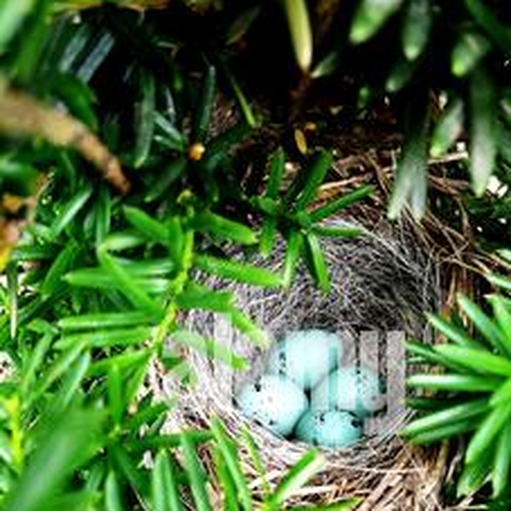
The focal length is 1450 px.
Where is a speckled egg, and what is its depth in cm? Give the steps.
Pixel: (352, 390)
Edges: (311, 395), (383, 390)
Size in pixels = √((383 - 311)² + (395 - 390)²) = 72 px
True size ≈ 1.9 cm
Distance from the camera = focal length · true size / size in pixels = 1450 · 1.9 / 72 = 38.3 cm
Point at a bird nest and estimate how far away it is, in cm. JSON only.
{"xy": [374, 462], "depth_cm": 33.8}
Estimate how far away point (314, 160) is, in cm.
28.8
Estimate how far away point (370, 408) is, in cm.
37.3
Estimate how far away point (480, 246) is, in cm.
31.2
